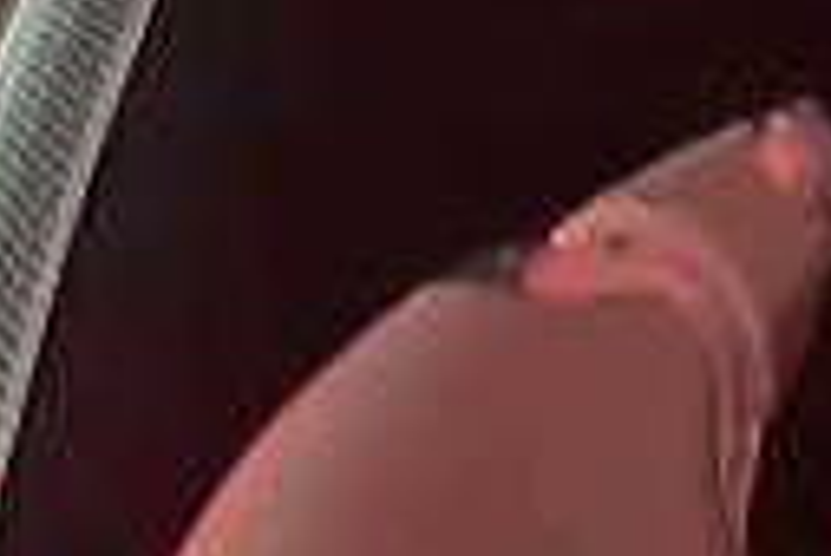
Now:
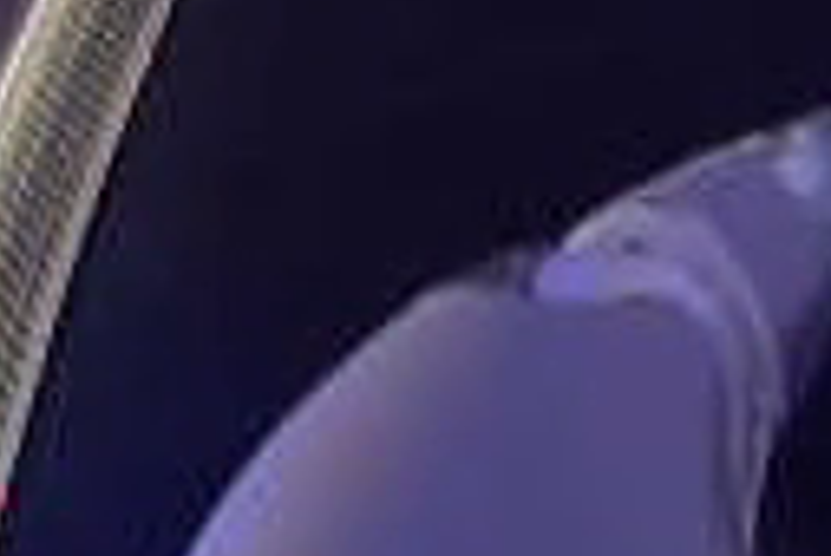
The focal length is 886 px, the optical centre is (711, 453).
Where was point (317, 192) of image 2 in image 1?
[312, 179]
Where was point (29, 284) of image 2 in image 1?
[23, 272]
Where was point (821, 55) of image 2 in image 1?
[806, 45]
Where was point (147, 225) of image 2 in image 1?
[141, 212]
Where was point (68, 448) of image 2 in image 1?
[65, 435]
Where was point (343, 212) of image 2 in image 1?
[338, 198]
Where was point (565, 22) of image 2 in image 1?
[559, 9]
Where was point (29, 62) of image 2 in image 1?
[20, 49]
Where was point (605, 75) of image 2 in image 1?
[599, 62]
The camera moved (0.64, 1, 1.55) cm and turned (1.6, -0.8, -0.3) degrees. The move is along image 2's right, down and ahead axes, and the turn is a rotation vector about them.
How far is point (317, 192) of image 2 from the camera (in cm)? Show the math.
In image 1: (312, 179)
Lens distortion: too large to triangulate
Depth by eye ≈ 101.0 cm
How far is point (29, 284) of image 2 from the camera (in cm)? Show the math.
In image 1: (23, 272)
Lens distortion: too large to triangulate
Depth by eye ≈ 115.4 cm
